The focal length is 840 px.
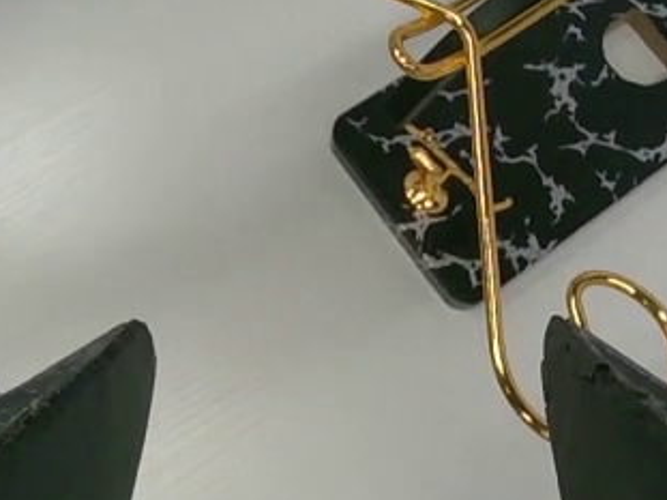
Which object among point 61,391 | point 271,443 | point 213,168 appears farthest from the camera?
point 213,168

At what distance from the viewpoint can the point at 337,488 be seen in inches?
18.31

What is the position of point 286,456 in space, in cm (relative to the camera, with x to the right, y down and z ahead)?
(-2.6, 11.3, 46.8)

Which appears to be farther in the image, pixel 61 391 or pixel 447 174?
pixel 447 174

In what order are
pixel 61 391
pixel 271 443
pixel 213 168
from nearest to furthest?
pixel 61 391 < pixel 271 443 < pixel 213 168

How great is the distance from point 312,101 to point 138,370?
404mm

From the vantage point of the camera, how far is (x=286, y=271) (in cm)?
49.6

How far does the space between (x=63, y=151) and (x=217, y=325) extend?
0.462 feet

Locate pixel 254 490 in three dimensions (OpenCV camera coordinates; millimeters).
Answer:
(-43, 130, 462)

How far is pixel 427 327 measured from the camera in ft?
1.617

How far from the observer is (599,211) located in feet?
1.645

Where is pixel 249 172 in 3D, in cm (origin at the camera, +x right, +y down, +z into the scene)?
(-5.0, -4.7, 51.1)

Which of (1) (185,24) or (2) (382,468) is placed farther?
(1) (185,24)

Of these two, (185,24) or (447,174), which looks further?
(185,24)

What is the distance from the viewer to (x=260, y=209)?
0.505m

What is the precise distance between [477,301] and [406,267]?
0.157 feet

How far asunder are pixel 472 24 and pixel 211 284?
27.7 centimetres

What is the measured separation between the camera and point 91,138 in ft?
1.670

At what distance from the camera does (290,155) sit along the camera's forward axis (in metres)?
0.516

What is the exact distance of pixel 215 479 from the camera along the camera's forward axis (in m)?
0.462

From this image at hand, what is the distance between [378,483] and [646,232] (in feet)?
0.746

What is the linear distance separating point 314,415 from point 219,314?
7.8cm

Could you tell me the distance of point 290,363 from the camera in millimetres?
481
